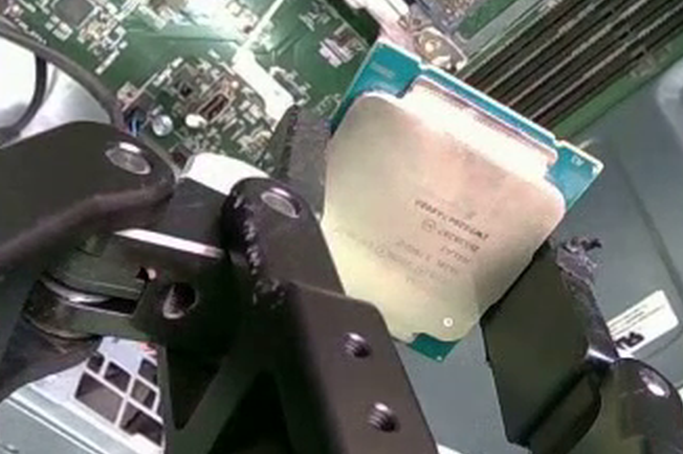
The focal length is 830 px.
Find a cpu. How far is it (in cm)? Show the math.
Location: (438, 227)
Edge pixels: (328, 150), (527, 266)
Apparent size = √((527 − 328)² + (266 − 150)²) = 230 px
True size ≈ 4.2 cm
Depth = focal length × true size ÷ apparent size = 830 × 4.2 ÷ 230 = 15.2 cm
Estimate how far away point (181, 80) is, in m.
0.31
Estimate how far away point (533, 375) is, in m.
0.14
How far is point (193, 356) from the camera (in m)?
0.11
